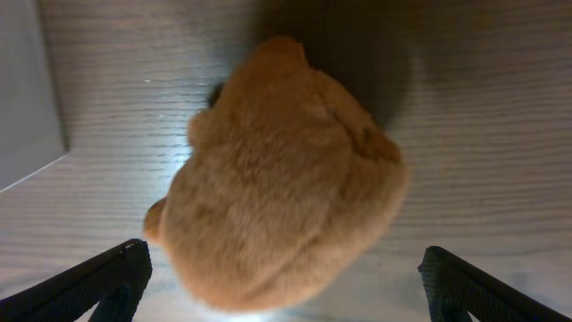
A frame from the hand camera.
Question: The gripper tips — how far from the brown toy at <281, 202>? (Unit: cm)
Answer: It measures 2.2cm.

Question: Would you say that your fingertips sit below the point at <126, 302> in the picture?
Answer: No.

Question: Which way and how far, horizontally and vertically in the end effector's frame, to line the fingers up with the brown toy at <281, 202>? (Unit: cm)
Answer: Shift 0.1cm left and 2.1cm up.

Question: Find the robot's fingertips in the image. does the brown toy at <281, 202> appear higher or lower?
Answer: In the image, the brown toy at <281, 202> appears higher than the robot's fingertips.

